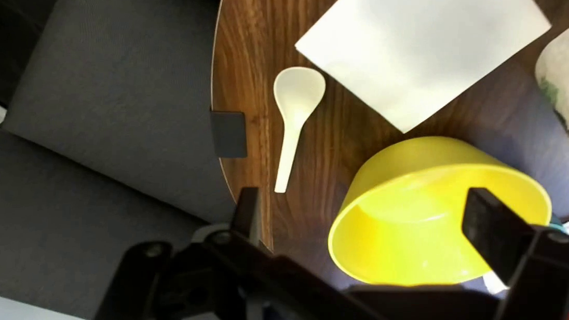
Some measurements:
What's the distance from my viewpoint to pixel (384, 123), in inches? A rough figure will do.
Approx. 12 in.
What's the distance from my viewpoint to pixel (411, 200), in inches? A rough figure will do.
Approx. 15 in.
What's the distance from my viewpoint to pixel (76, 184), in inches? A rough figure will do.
Approx. 49 in.
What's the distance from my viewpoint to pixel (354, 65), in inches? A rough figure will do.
Approx. 11 in.
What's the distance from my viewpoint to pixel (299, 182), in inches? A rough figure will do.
Approx. 14 in.
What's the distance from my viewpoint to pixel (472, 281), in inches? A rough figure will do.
Approx. 20 in.
